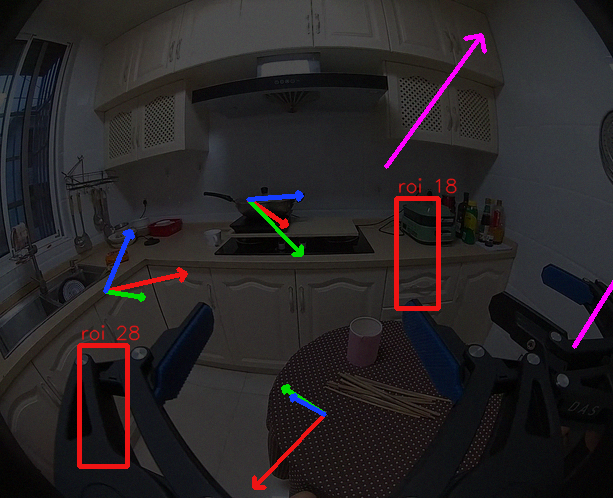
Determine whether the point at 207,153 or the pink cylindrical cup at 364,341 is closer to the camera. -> The pink cylindrical cup at 364,341.
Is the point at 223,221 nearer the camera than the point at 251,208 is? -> No.
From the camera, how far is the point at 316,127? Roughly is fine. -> About 1327 millimeters.
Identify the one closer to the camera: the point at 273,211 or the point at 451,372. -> The point at 451,372.
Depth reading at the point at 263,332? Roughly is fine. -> About 1105 millimeters.
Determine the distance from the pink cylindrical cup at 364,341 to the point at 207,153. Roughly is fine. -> About 1445 millimeters.
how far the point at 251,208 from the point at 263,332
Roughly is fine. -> About 619 millimeters.
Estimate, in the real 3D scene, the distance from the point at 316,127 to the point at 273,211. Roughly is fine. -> About 611 millimeters.
